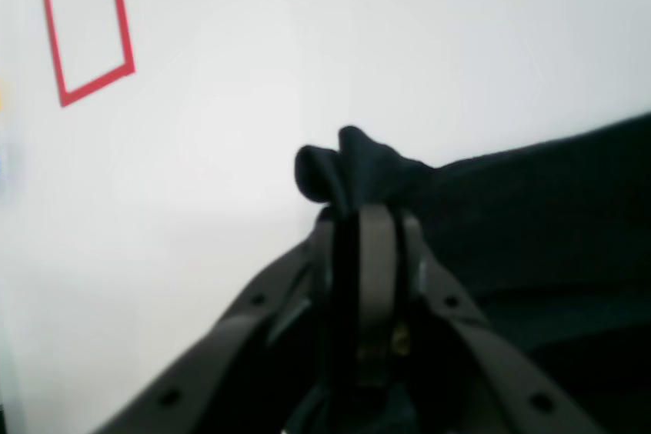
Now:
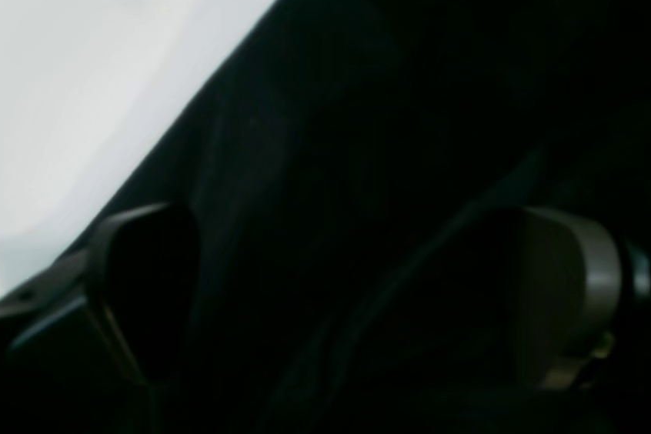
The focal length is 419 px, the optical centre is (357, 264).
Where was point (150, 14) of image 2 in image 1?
[455, 149]
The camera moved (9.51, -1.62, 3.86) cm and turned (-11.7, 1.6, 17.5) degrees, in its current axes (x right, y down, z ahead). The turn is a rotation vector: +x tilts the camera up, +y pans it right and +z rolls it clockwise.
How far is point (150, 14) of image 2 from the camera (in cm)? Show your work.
In image 1: (455, 149)
Lens distortion: small
Without the rotation = (455, 149) rotated by (11.7, -1.6, -17.5) degrees = (395, 27)
Disparity in x = 395 - 150 = 245 px
Pixels from centre = 395 - 357 = 38 px
Depth = (focal length * move right - pixels from centre * move ahead) / disparity = (419 * 9.51 - 38 * 3.86) / 245 = (3984.69 - 146.68) / 245 = 3838.01 / 245 = 15.7 cm
